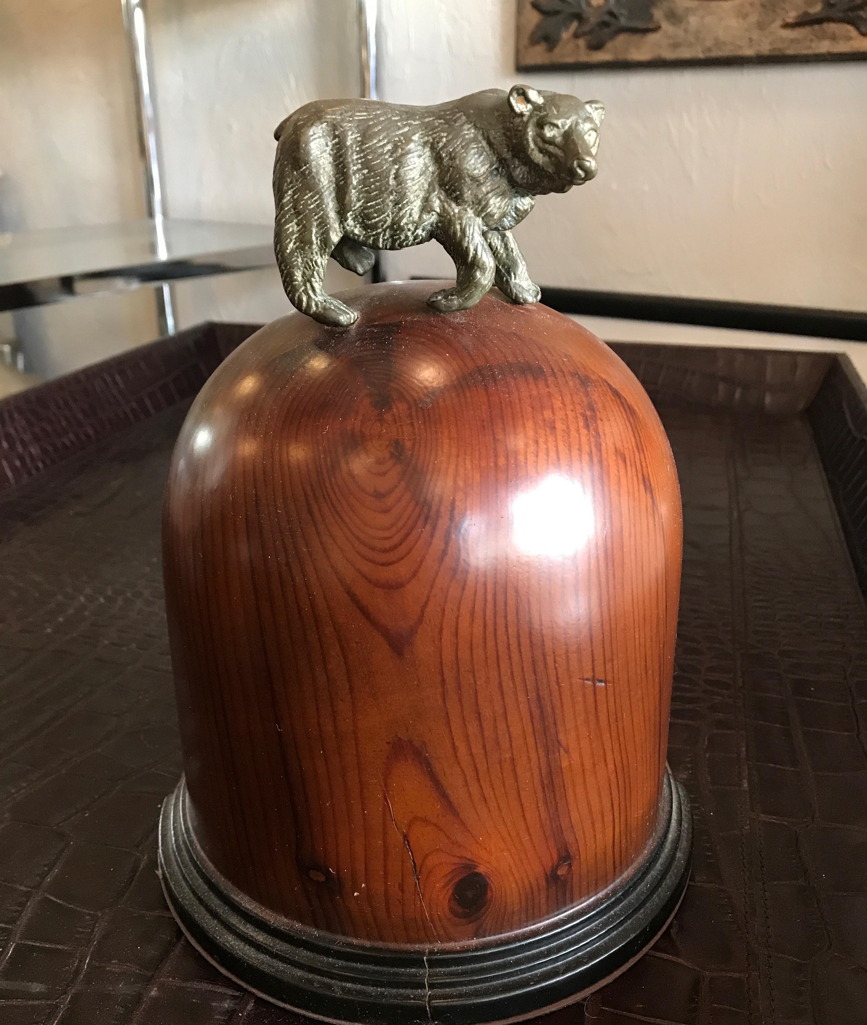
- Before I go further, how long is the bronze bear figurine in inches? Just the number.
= 3.9
